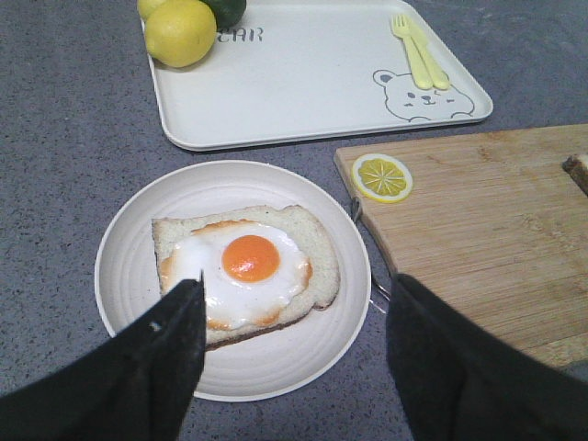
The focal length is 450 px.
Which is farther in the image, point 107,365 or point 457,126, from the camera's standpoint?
point 457,126

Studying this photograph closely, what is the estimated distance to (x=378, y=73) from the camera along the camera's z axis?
1.826ft

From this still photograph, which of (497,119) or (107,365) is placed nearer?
(107,365)

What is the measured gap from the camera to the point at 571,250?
408 mm

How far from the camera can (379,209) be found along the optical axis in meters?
0.399

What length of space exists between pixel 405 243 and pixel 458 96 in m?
0.257

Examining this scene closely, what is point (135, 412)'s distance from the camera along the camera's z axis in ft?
0.246

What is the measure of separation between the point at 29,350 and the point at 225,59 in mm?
360

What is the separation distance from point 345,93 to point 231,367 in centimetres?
33.8

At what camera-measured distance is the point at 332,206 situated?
0.380 metres

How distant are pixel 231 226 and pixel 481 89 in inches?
14.74

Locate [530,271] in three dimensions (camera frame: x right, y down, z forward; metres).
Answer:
(0.200, 0.061, 0.386)

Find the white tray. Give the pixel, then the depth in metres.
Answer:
(303, 82), 0.525 metres

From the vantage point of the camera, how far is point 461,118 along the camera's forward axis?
1.691 feet

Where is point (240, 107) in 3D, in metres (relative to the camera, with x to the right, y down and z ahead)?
(-0.058, -0.097, 0.477)

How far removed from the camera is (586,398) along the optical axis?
0.213 feet

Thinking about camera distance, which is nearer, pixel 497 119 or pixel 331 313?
pixel 331 313

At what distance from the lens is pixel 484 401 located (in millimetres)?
72
